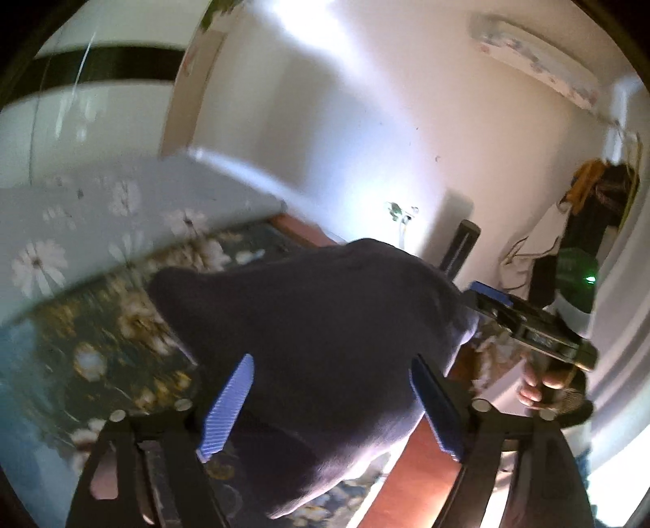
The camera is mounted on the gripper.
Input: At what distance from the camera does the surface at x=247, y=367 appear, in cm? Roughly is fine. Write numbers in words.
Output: eleven centimetres
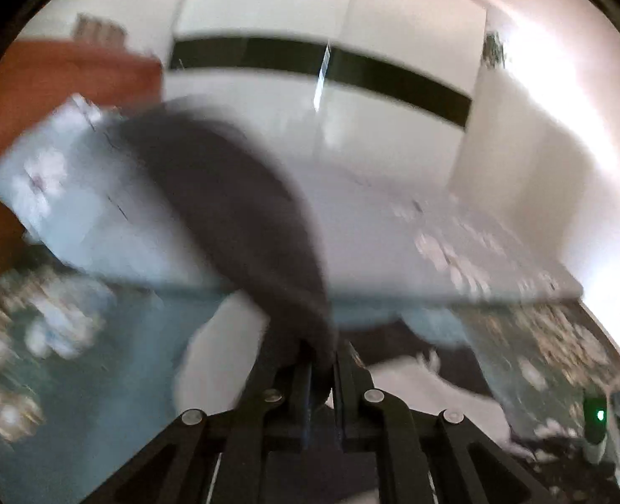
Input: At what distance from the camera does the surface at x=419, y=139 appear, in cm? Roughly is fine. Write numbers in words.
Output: one hundred fifty-three centimetres
